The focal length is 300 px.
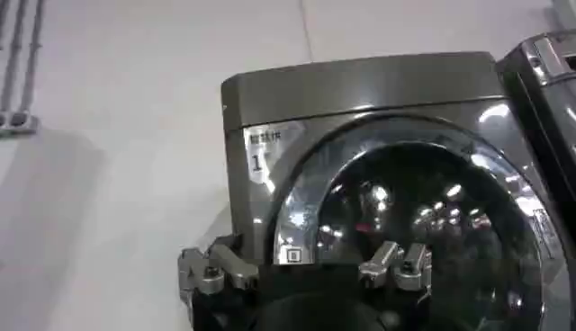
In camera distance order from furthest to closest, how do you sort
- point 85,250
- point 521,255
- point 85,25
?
1. point 85,25
2. point 85,250
3. point 521,255

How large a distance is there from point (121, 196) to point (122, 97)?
528 millimetres

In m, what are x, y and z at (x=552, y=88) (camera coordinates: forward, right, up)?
(0.700, 0.624, 0.192)

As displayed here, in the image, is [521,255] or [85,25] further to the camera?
[85,25]

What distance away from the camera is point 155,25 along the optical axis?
1685 mm

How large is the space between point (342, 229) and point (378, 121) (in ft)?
0.79

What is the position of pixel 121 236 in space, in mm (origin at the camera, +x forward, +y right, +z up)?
(1282, -725, -290)

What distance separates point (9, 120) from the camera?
1.40 meters

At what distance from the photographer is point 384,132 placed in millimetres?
622

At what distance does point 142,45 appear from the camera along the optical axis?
1.63 metres

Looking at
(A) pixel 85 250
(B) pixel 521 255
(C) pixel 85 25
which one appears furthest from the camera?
(C) pixel 85 25

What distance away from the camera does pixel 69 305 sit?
1.18 meters

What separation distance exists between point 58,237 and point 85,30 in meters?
1.15

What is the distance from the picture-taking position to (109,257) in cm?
125.0

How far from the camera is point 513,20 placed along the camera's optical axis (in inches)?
75.39

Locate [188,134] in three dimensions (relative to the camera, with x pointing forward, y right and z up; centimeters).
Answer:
(146.8, -49.6, 17.3)

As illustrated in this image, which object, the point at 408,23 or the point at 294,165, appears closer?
the point at 294,165

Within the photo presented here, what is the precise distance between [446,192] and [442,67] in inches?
11.74

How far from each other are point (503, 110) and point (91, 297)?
1.54 meters

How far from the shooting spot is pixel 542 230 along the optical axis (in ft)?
1.88

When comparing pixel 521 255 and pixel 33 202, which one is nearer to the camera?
pixel 521 255

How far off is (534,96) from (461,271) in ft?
1.54

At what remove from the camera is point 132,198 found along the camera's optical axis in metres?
1.34
